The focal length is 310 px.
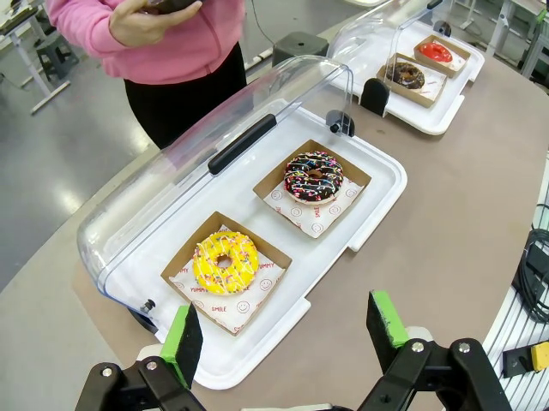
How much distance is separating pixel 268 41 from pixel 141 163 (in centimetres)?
146.2

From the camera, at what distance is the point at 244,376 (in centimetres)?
35.8

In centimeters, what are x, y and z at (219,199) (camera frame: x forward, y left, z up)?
(50.8, 9.2, 1.6)

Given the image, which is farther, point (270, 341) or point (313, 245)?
point (313, 245)

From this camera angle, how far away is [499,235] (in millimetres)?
444

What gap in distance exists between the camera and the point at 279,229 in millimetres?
473

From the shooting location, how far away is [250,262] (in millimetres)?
418

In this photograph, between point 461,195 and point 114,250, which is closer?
point 114,250

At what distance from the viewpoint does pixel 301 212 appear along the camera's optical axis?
0.475m

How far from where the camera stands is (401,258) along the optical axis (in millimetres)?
442

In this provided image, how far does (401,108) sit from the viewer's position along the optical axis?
1.907 feet

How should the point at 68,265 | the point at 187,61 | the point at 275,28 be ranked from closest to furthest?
the point at 187,61 < the point at 68,265 < the point at 275,28

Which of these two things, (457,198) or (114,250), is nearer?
(114,250)

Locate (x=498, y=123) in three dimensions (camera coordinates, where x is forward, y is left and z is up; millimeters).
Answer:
(569, -522, 200)

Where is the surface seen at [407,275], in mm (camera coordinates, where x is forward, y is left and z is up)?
(428, -200, -98)

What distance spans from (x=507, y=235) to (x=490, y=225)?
42 mm

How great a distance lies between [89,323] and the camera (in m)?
1.291

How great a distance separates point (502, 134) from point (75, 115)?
108.49 inches

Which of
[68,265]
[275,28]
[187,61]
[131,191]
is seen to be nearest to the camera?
[131,191]

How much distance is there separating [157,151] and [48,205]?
33.90 inches

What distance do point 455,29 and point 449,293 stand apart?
328.6cm

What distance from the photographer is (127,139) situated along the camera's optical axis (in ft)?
6.286

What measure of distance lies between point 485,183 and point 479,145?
101mm
